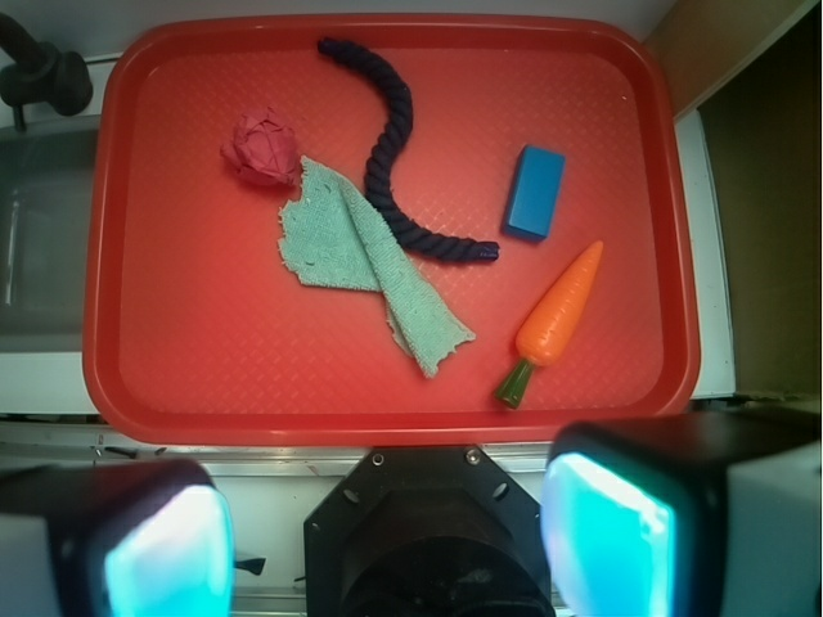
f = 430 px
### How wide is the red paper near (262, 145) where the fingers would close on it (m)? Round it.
0.05 meters

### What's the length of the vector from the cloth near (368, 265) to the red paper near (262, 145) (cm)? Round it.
10 centimeters

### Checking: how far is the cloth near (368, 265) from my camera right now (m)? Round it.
0.28 meters

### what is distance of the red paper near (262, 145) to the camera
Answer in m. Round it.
0.26 meters

